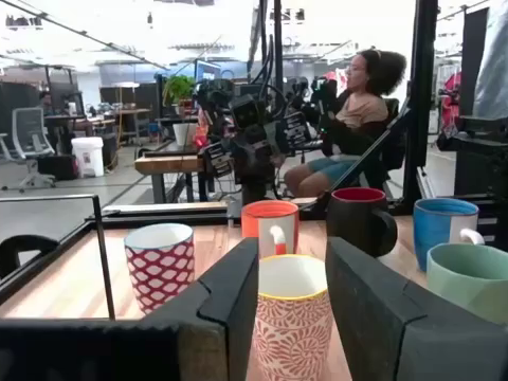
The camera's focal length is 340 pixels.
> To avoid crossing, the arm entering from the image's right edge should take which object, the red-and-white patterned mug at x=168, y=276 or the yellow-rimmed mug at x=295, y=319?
The yellow-rimmed mug
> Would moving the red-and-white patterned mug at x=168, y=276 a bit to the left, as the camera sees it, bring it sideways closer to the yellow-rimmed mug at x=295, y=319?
No
